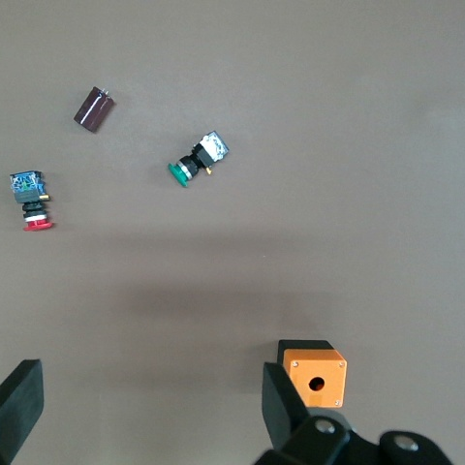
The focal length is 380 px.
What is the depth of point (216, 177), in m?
0.522
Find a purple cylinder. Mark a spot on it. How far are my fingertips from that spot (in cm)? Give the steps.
Where the fingertips would meet: at (156, 370), depth ≈ 16.4 cm
Purple cylinder: at (97, 106), depth ≈ 48.3 cm
Forward = object depth − fingertip depth = 48.3 − 16.4 = 31.9 cm
Right of the fingertips ≈ -9.7 cm
Down from the fingertips ≈ -22.5 cm
Total distance = √(forward² + right² + down²) = √(31.9² + (-9.7)² + (-22.5)²) = 40.2 cm
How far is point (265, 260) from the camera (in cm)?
54.3
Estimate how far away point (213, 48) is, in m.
0.493
